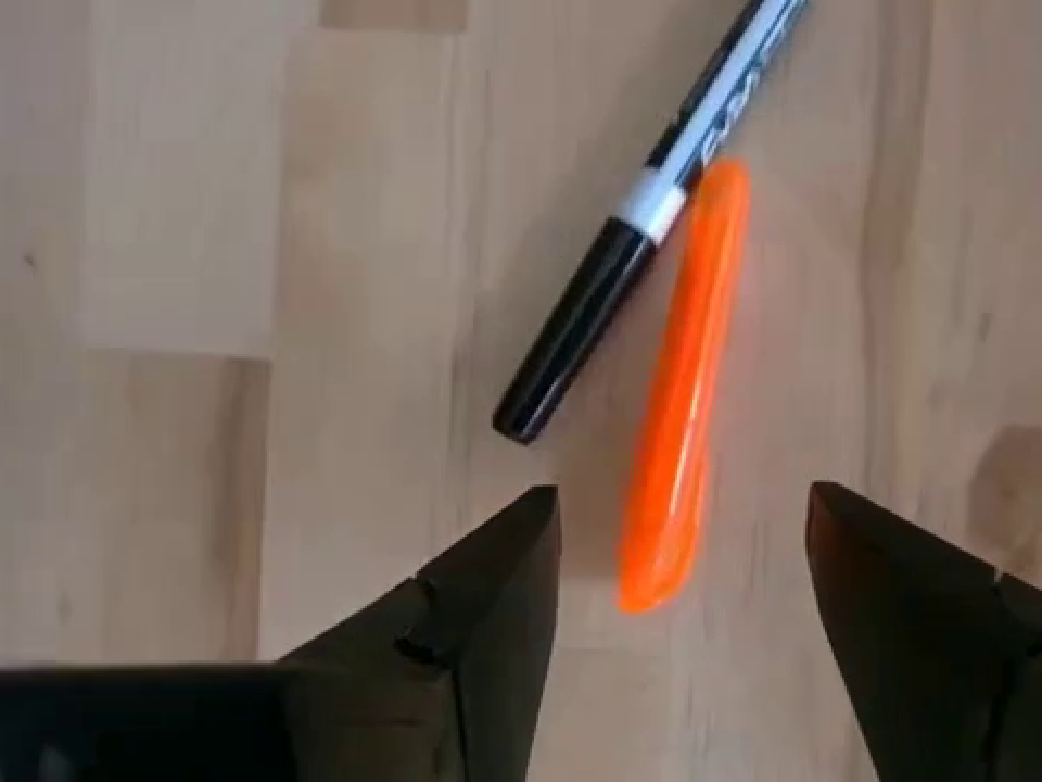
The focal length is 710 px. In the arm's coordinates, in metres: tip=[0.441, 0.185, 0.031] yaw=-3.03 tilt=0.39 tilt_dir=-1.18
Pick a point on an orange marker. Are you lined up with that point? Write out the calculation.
Orange marker: at (658, 535)
Where the gripper would land: (698, 488)
Offset right in the picture ~ -0.007 m
Offset up in the picture ~ -0.009 m
Picture right, in the arm's axes = (cos(yaw), sin(yaw)) = (cos(-3.03), sin(-3.03)) = (-0.994, -0.111)
Picture up, in the arm's axes = (-sin(yaw), cos(yaw)) = (0.111, -0.994)
Move = offset right * picture right + offset up * picture up = -0.007 * (-0.994, -0.111) + (-0.009) * (0.111, -0.994) = (0.006, 0.010) m
New position = tip + move = (0.441, 0.185) + (0.006, 0.010) = (0.447, 0.195) m
Length of the move = sqrt(0.006**2 + 0.010**2) = 0.012 m
Lined up (within 0.02 m)? 0.012 < 0.02, so yes
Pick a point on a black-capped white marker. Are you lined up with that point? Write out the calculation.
Black-capped white marker: at (634, 231)
Where the gripper would land: (698, 488)
Offset right in the picture ~ -0.012 m
Offset up in the picture ~ 0.049 m
Picture right, in the arm's axes = (cos(yaw), sin(yaw)) = (cos(-3.03), sin(-3.03)) = (-0.994, -0.111)
Picture up, in the arm's axes = (-sin(yaw), cos(yaw)) = (0.111, -0.994)
Move = offset right * picture right + offset up * picture up = -0.012 * (-0.994, -0.111) + 0.049 * (0.111, -0.994) = (0.017, -0.047) m
New position = tip + move = (0.441, 0.185) + (0.017, -0.047) = (0.458, 0.138) m
Length of the move = sqrt(0.017**2 + (-0.047)**2) = 0.050 m
Lined up (within 0.02 m)? 0.050 >= 0.02, so no
